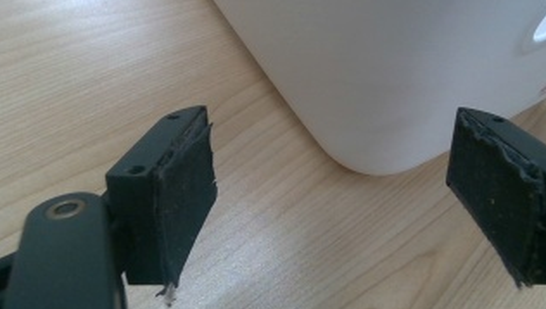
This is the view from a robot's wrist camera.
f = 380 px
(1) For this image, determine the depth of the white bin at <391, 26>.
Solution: about 10.2 centimetres
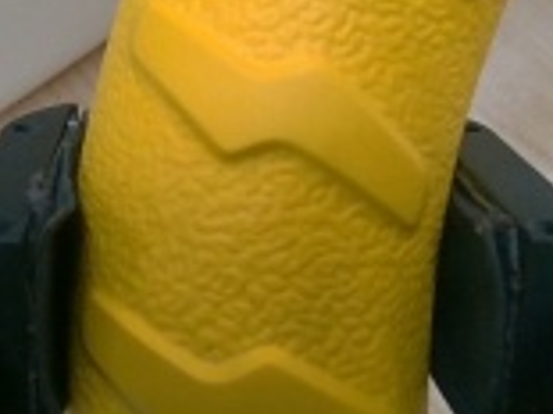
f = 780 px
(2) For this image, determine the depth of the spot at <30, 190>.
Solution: about 7.4 centimetres
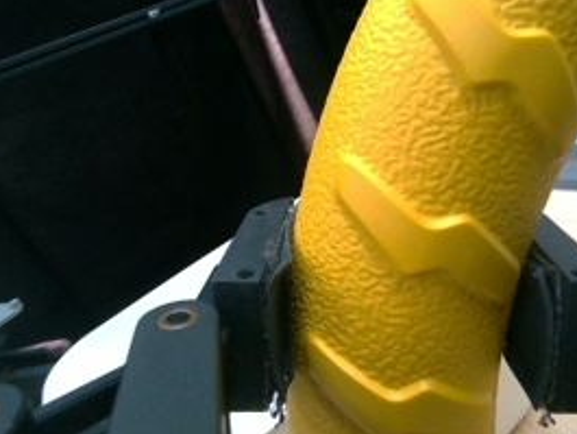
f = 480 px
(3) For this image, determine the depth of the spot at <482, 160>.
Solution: about 5.9 centimetres
